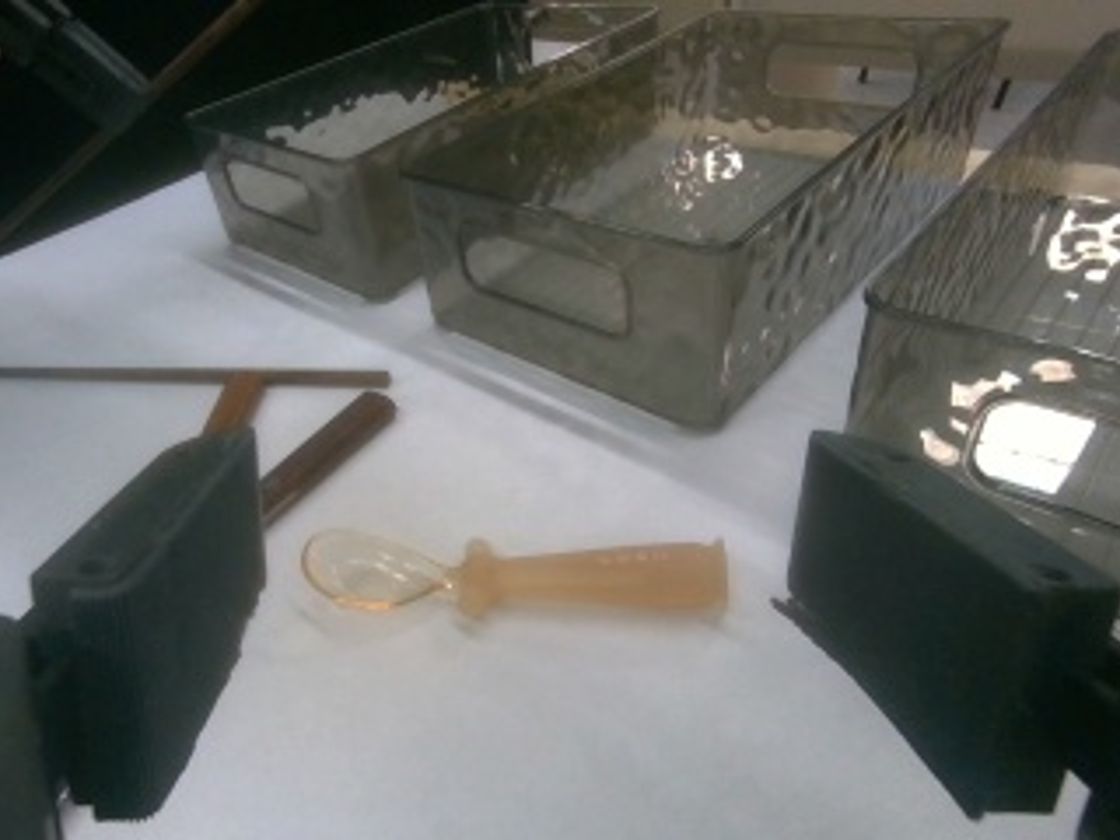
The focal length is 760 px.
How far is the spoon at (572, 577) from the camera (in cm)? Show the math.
True span ≈ 13.6 cm
Endpoints: (305, 570), (725, 582)
Span in the image = sqrt((725 - 305)^2 + (582 - 570)^2) = 420 px
Depth = focal length * true span / span in the image = 760 * 13.6 / 420 = 24.6 cm
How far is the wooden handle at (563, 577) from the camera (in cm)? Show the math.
True span ≈ 7.9 cm
Endpoints: (459, 579), (725, 575)
Span in the image = sqrt((725 - 459)^2 + (579 - 575)^2) = 266 px
Depth = focal length * true span / span in the image = 760 * 7.9 / 266 = 22.6 cm
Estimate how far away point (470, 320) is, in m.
0.34
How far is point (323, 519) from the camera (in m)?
0.28
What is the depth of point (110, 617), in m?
0.06
